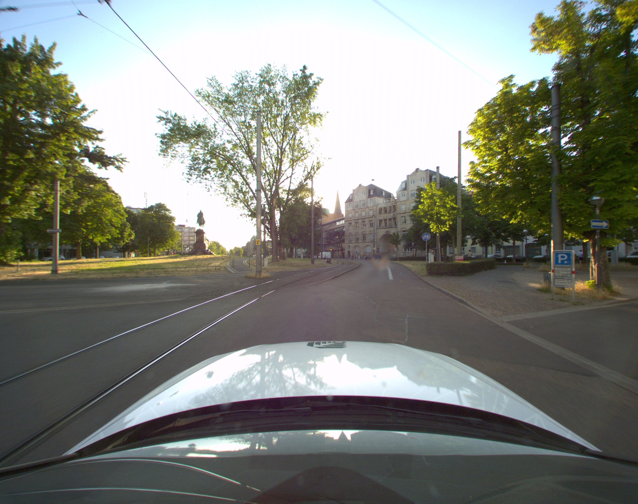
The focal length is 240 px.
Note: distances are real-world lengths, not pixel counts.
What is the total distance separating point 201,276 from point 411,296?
15.8 meters

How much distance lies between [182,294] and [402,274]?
1567cm

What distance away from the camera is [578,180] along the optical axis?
29.5 ft

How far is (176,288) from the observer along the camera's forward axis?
35.7 ft

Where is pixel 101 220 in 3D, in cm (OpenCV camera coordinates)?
(-3361, -452, 3606)

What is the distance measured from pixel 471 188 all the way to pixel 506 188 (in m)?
1.50

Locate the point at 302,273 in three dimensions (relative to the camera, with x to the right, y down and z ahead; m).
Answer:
(-1.89, 1.95, 21.12)

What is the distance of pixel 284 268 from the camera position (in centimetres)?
2473

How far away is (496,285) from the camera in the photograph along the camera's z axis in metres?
12.0

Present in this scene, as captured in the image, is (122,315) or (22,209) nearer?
(122,315)

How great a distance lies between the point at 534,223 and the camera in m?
10.6

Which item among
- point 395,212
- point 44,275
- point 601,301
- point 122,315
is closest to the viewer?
point 122,315

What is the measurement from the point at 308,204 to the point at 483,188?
90.0 feet

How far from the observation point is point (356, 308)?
6.97 meters

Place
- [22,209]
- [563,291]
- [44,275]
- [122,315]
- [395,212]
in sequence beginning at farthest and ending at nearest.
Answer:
[395,212]
[22,209]
[44,275]
[563,291]
[122,315]

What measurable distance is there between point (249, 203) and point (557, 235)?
34337 millimetres

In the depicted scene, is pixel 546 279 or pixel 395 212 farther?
pixel 395 212

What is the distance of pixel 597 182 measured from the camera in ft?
27.5

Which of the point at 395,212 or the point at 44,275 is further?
the point at 395,212

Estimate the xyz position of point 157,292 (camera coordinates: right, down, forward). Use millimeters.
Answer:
(-6727, 1694, 9689)

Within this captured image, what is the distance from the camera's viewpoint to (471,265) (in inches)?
684

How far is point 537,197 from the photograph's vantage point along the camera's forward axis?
10247 millimetres

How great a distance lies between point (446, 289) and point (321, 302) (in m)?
5.93
